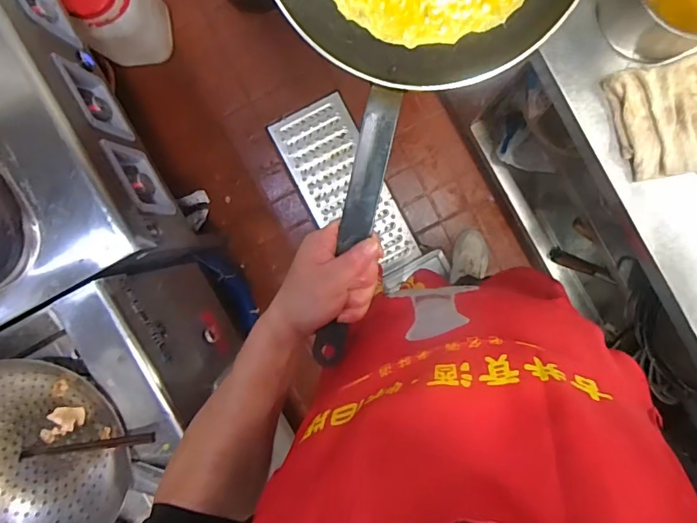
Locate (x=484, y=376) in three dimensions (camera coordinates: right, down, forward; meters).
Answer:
(0.104, 0.086, 0.356)

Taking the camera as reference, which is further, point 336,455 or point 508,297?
point 508,297

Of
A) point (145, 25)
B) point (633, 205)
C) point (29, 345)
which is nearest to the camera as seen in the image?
point (633, 205)

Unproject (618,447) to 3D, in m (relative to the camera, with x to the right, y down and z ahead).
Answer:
(0.169, 0.115, 0.289)

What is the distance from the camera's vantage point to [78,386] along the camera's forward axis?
0.745 meters

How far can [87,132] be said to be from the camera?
747mm

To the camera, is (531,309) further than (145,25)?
No

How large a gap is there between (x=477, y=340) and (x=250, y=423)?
217mm

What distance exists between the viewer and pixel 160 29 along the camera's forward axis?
1375 mm

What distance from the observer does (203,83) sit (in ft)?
4.749

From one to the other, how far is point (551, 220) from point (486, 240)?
0.257 m

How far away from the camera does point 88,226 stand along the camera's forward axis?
0.704 metres

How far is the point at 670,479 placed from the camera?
268 mm

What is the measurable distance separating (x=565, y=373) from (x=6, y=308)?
29.01 inches

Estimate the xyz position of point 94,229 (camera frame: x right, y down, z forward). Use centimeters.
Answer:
(-36.0, -4.7, 70.3)

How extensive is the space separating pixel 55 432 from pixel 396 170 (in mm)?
1032

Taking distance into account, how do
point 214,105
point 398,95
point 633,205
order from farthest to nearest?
point 214,105
point 633,205
point 398,95

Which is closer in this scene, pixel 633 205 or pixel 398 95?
pixel 398 95

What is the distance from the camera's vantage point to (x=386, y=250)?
1.454 meters

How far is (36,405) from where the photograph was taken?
2.501ft

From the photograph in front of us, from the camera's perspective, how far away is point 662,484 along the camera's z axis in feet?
0.865

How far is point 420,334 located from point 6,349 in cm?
64.2

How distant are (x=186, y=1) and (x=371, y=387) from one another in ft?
4.602
